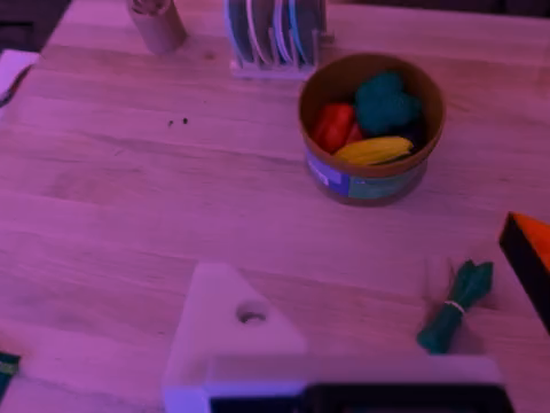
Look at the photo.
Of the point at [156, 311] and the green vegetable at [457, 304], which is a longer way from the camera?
point at [156, 311]
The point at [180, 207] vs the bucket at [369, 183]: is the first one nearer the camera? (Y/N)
N
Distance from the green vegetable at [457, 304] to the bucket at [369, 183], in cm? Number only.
13.5
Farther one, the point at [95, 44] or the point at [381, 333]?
point at [95, 44]
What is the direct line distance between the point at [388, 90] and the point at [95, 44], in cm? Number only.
44.8
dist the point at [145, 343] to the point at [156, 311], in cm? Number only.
3.2
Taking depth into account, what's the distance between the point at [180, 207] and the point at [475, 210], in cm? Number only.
32.3
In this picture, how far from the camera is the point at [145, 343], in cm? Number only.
41.8
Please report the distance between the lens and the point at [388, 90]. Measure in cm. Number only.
39.0
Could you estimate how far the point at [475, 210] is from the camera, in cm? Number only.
43.0
